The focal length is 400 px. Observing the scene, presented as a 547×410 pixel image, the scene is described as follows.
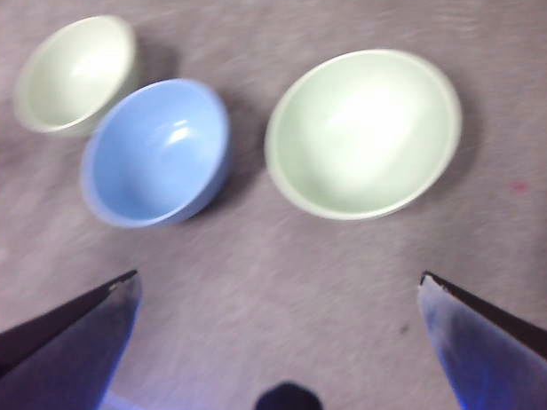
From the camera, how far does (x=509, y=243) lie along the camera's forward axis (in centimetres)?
28.6

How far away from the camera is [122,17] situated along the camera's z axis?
510 millimetres

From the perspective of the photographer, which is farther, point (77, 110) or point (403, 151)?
point (77, 110)

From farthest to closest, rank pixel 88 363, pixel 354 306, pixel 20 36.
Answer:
pixel 20 36
pixel 354 306
pixel 88 363

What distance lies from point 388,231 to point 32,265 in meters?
0.358

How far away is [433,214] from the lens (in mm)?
310

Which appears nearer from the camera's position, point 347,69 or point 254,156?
point 347,69

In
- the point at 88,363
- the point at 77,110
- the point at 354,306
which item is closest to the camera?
the point at 88,363

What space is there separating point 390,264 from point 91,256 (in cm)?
28.6

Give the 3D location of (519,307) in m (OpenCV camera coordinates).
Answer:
(0.167, 0.070, 0.271)

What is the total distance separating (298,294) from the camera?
0.323 metres

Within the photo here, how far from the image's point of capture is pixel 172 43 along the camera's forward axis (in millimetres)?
464

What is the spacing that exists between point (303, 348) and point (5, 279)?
0.326 m

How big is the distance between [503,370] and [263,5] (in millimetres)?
436

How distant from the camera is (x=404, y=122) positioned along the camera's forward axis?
0.328 metres

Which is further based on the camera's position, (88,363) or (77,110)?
(77,110)

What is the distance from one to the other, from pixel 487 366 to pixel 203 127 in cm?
33.7

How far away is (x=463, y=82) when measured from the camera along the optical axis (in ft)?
1.101

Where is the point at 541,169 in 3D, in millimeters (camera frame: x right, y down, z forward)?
(199, -26, 294)

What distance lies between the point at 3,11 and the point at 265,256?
58.6 centimetres

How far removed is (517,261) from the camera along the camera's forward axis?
28.0 cm

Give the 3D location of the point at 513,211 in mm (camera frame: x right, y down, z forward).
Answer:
(176, 5, 291)

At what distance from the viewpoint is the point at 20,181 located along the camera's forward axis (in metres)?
0.469
